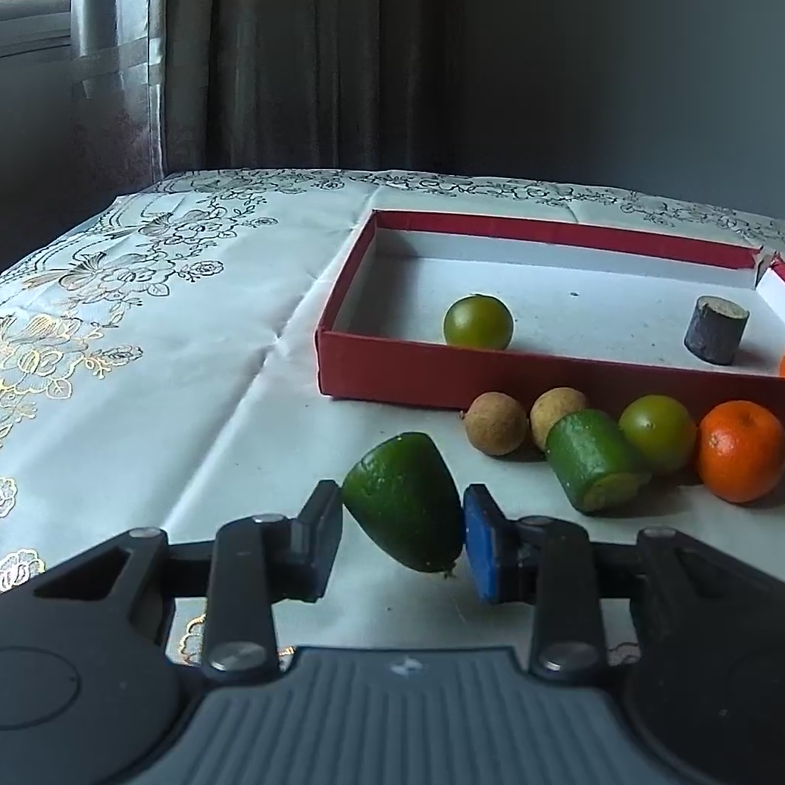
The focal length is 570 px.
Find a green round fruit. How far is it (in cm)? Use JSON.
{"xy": [477, 320], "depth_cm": 26.6}
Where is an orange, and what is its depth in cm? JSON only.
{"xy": [742, 440], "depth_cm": 19.2}
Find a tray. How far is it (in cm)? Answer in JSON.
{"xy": [599, 303], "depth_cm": 34.8}
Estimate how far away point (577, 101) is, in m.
1.136
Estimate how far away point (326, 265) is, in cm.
39.4
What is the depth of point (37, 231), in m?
0.687
